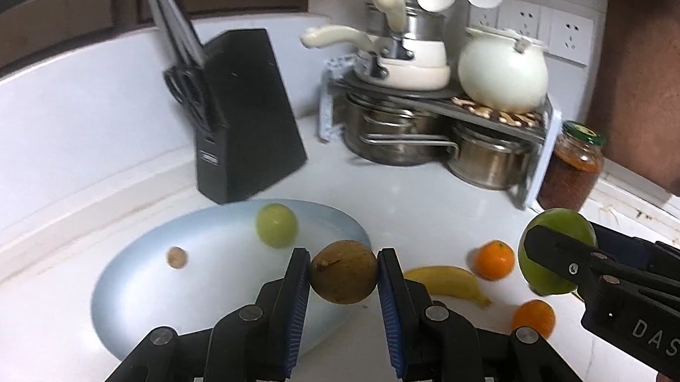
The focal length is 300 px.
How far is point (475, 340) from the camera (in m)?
0.062
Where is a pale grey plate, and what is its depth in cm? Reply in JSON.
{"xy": [140, 293], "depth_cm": 25.3}
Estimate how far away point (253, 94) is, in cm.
36.1
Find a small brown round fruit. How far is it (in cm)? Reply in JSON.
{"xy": [342, 273], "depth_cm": 10.8}
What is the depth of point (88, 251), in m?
0.293
